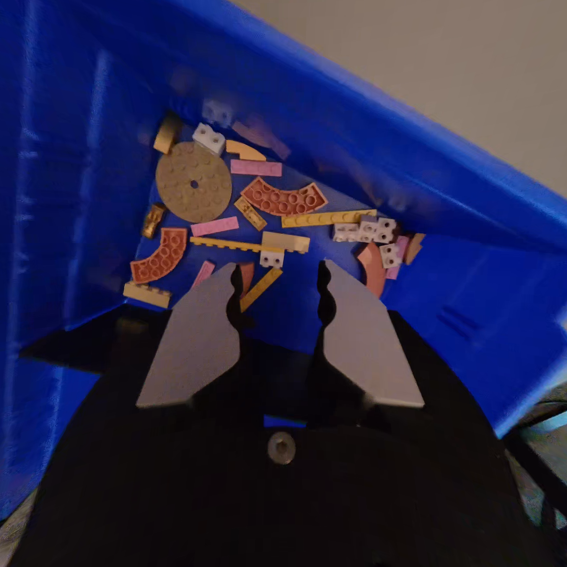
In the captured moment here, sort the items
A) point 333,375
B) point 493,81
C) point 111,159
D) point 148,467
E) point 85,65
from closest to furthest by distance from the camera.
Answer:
point 148,467, point 333,375, point 85,65, point 111,159, point 493,81

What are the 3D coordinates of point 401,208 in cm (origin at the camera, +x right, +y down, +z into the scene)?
(6.4, -4.1, 13.0)

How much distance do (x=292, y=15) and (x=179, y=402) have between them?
0.197 meters

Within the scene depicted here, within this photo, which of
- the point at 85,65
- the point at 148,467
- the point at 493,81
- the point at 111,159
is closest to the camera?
the point at 148,467

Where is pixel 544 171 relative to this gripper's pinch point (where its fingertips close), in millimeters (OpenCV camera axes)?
(172, -63, 12)

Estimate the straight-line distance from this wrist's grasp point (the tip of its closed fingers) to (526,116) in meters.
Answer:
0.176

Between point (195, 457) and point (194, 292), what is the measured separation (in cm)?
6.4

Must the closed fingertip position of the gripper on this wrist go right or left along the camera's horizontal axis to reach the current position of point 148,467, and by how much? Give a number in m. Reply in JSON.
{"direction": "left", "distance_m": 0.025}

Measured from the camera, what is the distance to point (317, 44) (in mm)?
137

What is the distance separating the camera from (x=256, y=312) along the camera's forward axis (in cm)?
18.9

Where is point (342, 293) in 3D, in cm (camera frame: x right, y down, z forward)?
(2.5, 0.4, 10.0)

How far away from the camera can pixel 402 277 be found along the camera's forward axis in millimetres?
175

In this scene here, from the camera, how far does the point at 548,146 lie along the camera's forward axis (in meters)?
0.150

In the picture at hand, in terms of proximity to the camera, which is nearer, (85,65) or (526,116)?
(85,65)

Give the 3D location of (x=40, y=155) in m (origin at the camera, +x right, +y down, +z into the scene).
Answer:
(-0.090, -0.047, 0.088)

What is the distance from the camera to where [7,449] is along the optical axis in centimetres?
13.4

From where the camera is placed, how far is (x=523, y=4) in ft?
0.421

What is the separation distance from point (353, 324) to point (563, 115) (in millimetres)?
196

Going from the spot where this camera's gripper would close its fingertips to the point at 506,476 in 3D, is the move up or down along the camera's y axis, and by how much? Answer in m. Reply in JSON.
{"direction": "down", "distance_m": 0.050}

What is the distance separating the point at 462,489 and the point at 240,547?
0.139ft

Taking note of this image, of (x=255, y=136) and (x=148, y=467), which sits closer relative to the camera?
(x=148, y=467)

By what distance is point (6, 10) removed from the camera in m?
0.065

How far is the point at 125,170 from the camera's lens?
5.09 inches

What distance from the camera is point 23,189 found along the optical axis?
0.087m

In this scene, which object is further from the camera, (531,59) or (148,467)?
(531,59)

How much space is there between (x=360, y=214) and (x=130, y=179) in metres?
0.141

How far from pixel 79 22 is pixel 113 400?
122 mm
